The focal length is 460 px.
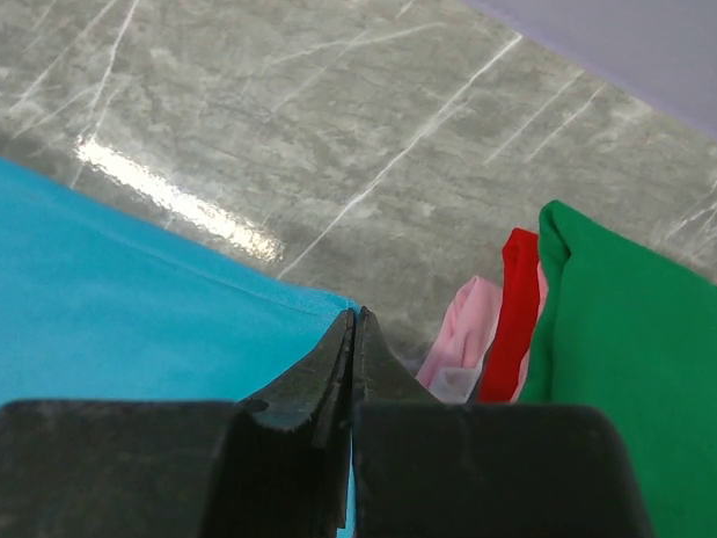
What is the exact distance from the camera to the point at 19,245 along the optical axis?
251mm

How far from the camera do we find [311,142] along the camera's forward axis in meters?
0.29

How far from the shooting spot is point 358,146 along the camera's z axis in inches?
11.24

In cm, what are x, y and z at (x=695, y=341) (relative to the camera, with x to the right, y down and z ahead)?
(14.9, 3.2, 19.5)

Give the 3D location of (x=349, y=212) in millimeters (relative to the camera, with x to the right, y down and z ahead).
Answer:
(-6, -35, 283)

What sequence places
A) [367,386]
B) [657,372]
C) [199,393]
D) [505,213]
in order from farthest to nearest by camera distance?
1. [505,213]
2. [199,393]
3. [657,372]
4. [367,386]

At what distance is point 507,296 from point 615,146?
5.49 inches

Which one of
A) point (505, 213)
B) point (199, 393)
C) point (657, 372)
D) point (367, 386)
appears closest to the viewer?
point (367, 386)

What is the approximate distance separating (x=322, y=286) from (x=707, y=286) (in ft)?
0.68

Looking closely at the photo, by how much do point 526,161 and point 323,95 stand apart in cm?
13.5

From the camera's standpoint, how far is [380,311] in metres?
0.28

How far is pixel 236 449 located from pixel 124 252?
0.24 metres

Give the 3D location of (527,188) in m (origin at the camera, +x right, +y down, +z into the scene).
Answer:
(0.107, -0.051, 0.284)

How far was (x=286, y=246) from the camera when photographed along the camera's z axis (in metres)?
0.28

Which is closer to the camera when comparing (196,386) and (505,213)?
(196,386)

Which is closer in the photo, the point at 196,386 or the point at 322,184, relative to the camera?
the point at 196,386

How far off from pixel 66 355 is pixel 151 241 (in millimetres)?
77

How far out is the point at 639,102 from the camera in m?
0.29

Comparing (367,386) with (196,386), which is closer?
(367,386)

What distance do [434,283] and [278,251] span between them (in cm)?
9.8

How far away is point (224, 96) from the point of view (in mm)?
288

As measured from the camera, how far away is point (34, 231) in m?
0.25

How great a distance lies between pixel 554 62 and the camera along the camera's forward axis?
289mm
